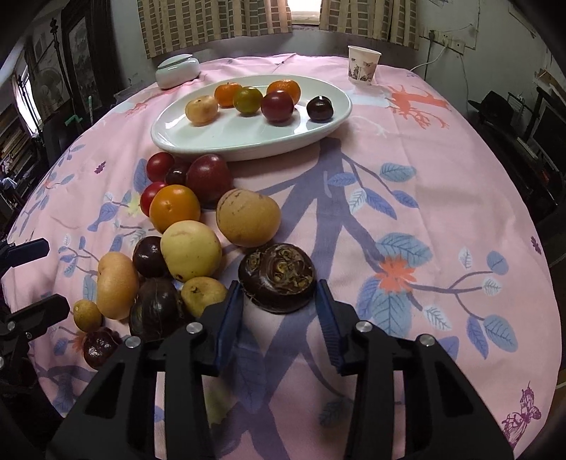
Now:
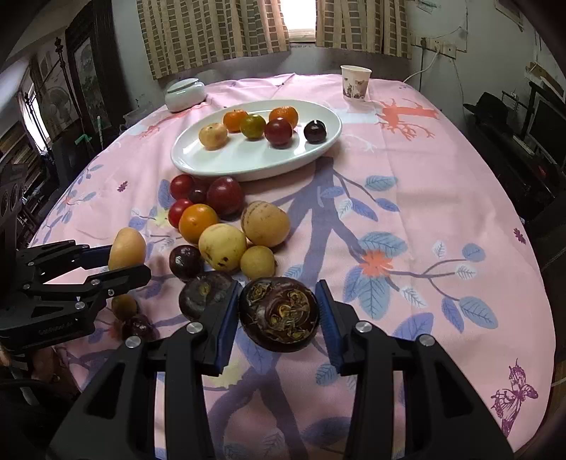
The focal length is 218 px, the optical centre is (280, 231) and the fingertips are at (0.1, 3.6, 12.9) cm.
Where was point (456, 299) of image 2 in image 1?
[481, 318]
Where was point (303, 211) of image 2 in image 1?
[306, 201]
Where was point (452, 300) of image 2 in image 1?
[477, 319]
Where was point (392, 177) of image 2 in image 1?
[410, 166]
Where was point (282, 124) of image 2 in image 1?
[282, 98]
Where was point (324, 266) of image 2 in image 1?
[332, 275]
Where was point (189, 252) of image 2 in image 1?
[159, 251]
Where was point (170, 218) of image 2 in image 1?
[142, 203]
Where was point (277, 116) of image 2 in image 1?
[276, 89]
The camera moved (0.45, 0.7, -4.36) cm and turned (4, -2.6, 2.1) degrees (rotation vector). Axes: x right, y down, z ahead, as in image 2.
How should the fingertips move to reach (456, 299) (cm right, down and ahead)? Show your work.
Match in image 1: (481, 318)
Lens distortion: too large to triangulate
Estimated depth ≈ 12.3 cm
Right of the camera ≈ 13.8 cm
Down from the camera ≈ 5.3 cm
Offset = (right, down, depth) − fingertips = (13.8, 5.3, 12.3) − (0.1, 3.6, 12.9) = (13.7, 1.7, -0.6) cm
Between the fingers? no
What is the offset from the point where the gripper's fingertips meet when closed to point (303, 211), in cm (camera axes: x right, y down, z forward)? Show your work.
Match in image 1: (306, 201)
Lens distortion: small
Without the rotation = (306, 201) rotated by (-4, 2.6, -2.1) degrees = (315, 215)
Parallax in x = 315 − 303 = 12 px
Pixels from centre = 315 − 280 = 35 px
Depth = (focal length × move right − pixels from centre × move ahead) ÷ parallax = (218 × 0.45 − 35 × (-4.36)) ÷ 12 = (98.1 − (-152.6)) ÷ 12 = 250.7 ÷ 12 = 20.9 cm
Right of the camera = (x − centre x) × depth ÷ focal length = (303 − 280) × 20.9 ÷ 218 = 2.2 cm
Down from the camera = (y − centre y) × depth ÷ focal length = (211 − 231) × 20.9 ÷ 218 = -1.9 cm
Offset = (right, down, depth) − fingertips = (2.2, -1.9, 20.9) − (0.1, 3.6, 12.9) = (2.1, -5.5, 8.0) cm
Between the fingers? no
